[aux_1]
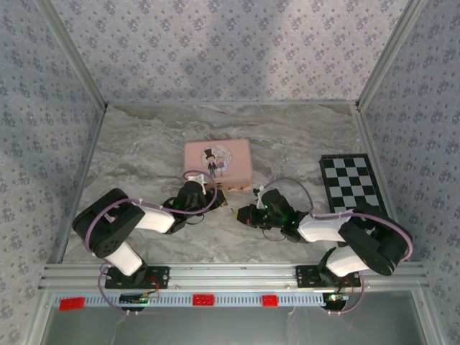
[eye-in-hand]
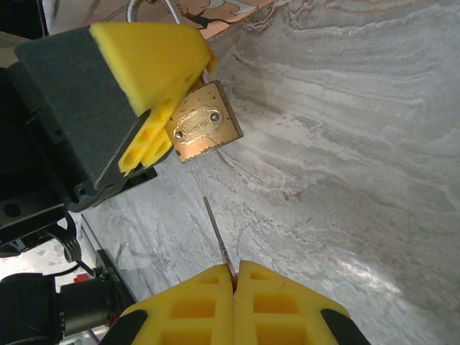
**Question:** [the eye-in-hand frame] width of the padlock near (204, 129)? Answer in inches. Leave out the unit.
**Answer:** 0.9

